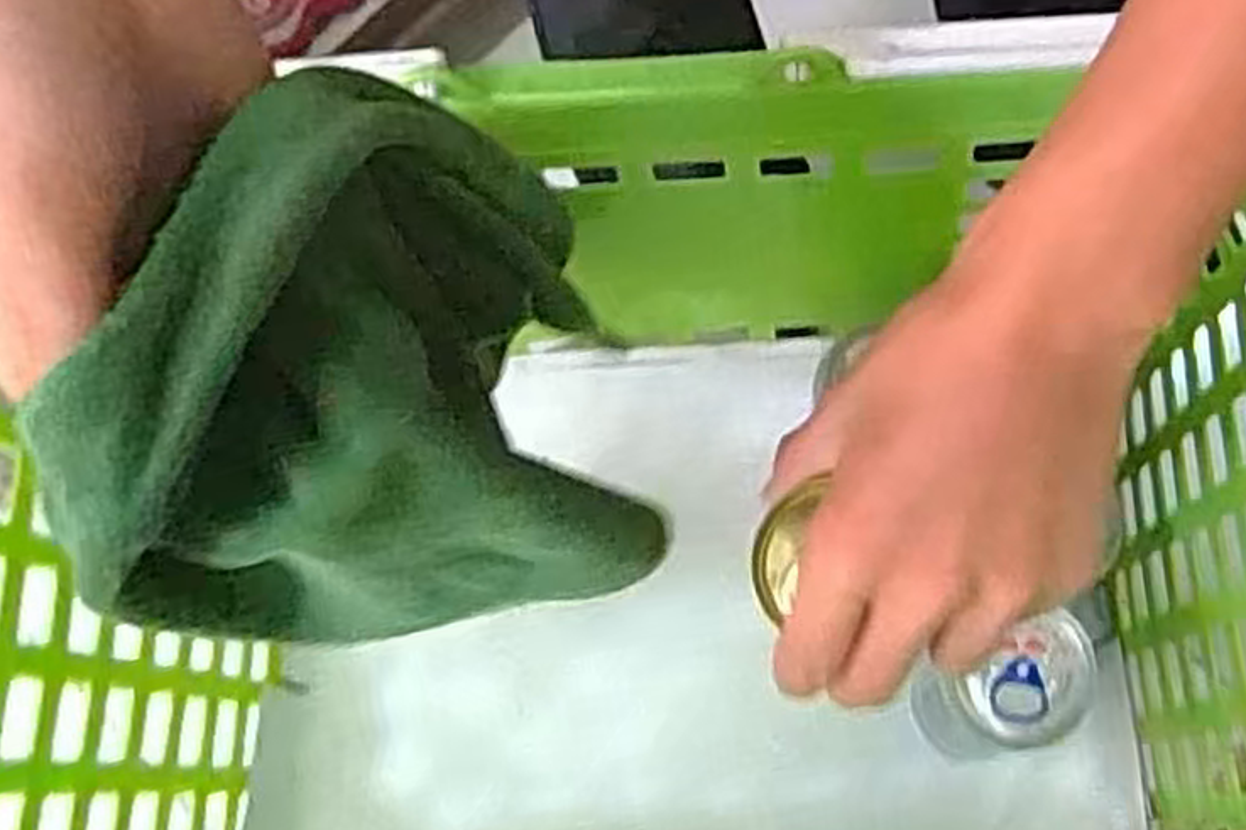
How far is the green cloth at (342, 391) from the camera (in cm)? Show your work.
Endpoints: (40, 512), (665, 516)
Real span ≈ 15.1 cm
Span in the image = sqrt((665 - 40)^2 + (516 - 512)^2) = 625 px
Focal length ≈ 1240 px
Depth = focal length * real span / span in the image = 1240 * 15.1 / 625 = 30.0 cm
